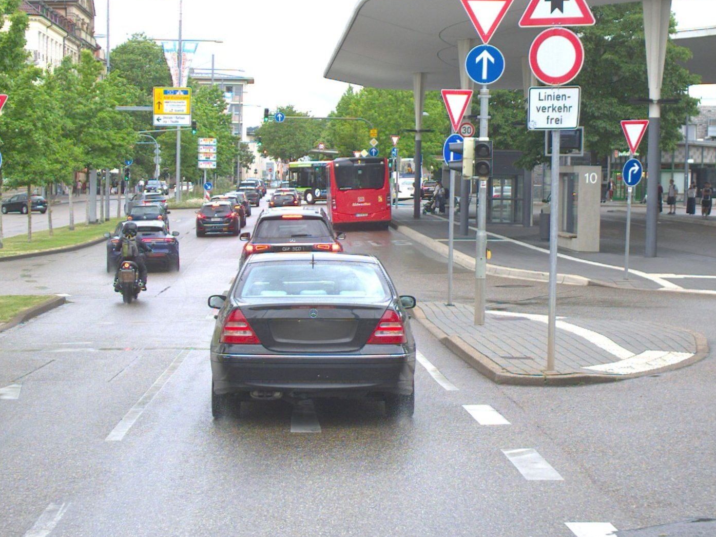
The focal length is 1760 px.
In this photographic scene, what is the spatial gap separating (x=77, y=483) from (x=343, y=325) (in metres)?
3.02

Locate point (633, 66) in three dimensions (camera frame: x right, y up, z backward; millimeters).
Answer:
(9600, 6975, -61683)

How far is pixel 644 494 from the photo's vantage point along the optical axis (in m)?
10.7

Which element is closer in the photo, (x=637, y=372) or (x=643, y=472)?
(x=643, y=472)

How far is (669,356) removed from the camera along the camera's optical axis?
21.2 meters

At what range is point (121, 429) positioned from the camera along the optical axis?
45.7 feet

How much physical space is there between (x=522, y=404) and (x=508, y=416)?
1296 mm

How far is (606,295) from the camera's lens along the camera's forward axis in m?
34.9

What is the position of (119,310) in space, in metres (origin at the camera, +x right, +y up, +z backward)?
(-4.28, -0.76, -31.48)

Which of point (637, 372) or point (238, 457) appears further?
point (637, 372)

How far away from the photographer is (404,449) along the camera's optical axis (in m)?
13.0

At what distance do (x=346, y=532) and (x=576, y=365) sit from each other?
991 centimetres

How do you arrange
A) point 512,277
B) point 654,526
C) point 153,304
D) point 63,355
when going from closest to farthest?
point 654,526, point 63,355, point 153,304, point 512,277

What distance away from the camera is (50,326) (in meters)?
27.3

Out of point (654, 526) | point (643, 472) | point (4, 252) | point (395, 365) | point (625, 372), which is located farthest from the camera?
point (4, 252)

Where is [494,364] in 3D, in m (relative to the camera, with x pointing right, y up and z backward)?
(1.52, -1.06, -19.59)

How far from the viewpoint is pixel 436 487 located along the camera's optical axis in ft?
36.1

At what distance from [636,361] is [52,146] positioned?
4321cm

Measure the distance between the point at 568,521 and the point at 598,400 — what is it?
6.65 m

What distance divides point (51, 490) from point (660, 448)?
181 inches

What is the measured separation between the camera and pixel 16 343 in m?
24.1

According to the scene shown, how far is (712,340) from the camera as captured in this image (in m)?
23.1
